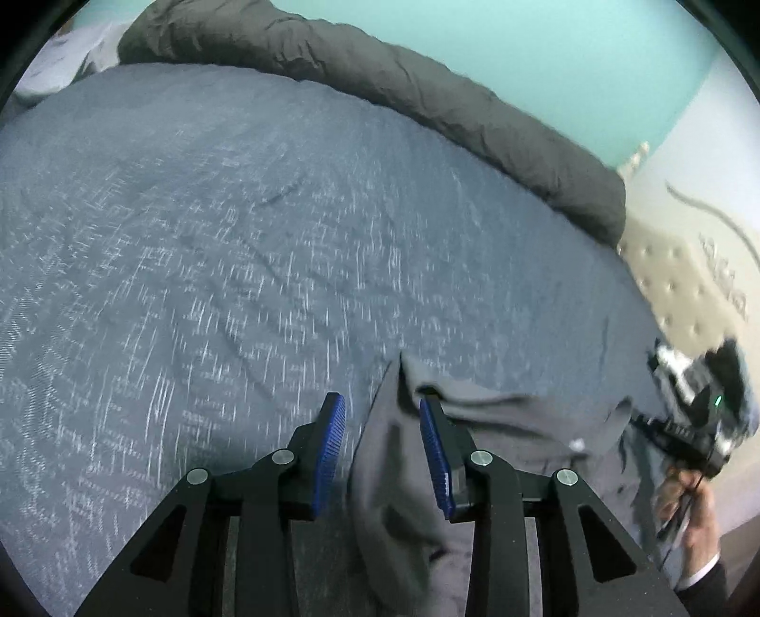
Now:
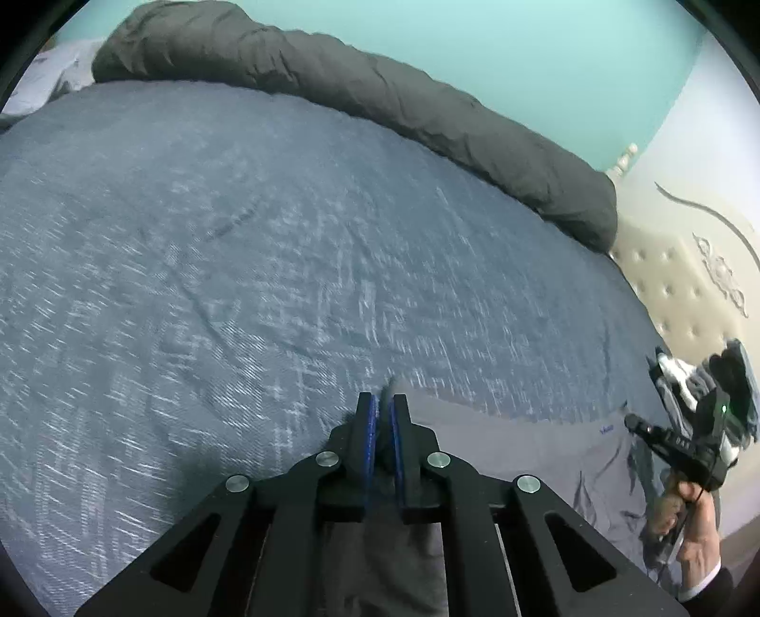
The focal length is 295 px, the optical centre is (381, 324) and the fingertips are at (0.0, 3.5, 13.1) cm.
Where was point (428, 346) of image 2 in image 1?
[443, 302]
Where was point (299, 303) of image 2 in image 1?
[341, 259]
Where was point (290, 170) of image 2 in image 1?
[325, 152]
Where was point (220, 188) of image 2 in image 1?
[266, 164]
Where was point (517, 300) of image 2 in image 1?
[522, 278]
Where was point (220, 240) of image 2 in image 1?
[272, 207]
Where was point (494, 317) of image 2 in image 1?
[500, 288]
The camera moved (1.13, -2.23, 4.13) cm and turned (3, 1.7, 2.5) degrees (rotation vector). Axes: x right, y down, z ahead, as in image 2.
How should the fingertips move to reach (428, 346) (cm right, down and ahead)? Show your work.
Same point in image 1: (443, 302)
Lens distortion: small
Without the rotation = (443, 302) rotated by (-3, -1.7, -2.5) degrees = (433, 315)
Parallax in y = 315 − 346 = -31 px
Pixels from centre = 315 − 324 = -9 px
Depth = (focal length × move down − pixels from centre × move ahead) / parallax = (295 × (-2.23) − (-9) × 4.13) / (-31) = (-657.85 − (-37.17)) / (-31) = -620.68 / (-31) = 20.0 cm
Right of the camera = (x − centre x) × depth / focal length = (428 − 381) × 20.0 / 295 = 3.2 cm
Down from the camera = (y − centre y) × depth / focal length = (346 − 324) × 20.0 / 295 = 1.5 cm
From the fingertips = (right, down, depth) − fingertips = (3.2, 1.5, 20.0) − (0.0, 3.5, 13.1) = (3.2, -2.0, 6.9) cm
Between the fingers? no
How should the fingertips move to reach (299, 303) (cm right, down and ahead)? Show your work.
Same point in image 1: (341, 259)
Lens distortion: small
Without the rotation = (341, 259) rotated by (-3, -1.7, -2.5) degrees = (330, 277)
Parallax in x = 330 − 299 = 31 px
Pixels from centre = 330 − 381 = -51 px
Depth = (focal length × move right − pixels from centre × move ahead) / parallax = (295 × 1.13 − (-51) × 4.13) / 31 = (333.35 − (-210.63)) / 31 = 543.98 / 31 = 17.5 cm
Right of the camera = (x − centre x) × depth / focal length = (299 − 381) × 17.5 / 295 = -4.9 cm
Down from the camera = (y − centre y) × depth / focal length = (303 − 324) × 17.5 / 295 = -1.2 cm
From the fingertips = (right, down, depth) − fingertips = (-4.9, -1.2, 17.5) − (0.0, 3.5, 13.1) = (-4.9, -4.7, 4.4) cm
Between the fingers? no
